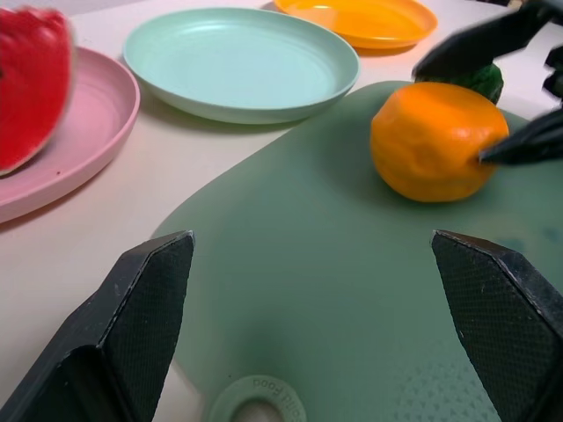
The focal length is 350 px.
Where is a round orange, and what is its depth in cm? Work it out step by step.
Pixel: (433, 127)
Edges: (373, 120), (477, 157)
Size in the image = √((477 − 373)² + (157 − 120)²) = 110 px
True size ≈ 5.6 cm
Distance from the camera = focal length × true size / size in the image = 350 × 5.6 / 110 = 17.8 cm
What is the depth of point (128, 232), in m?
0.18
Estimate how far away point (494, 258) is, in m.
0.07
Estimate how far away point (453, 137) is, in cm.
17.3
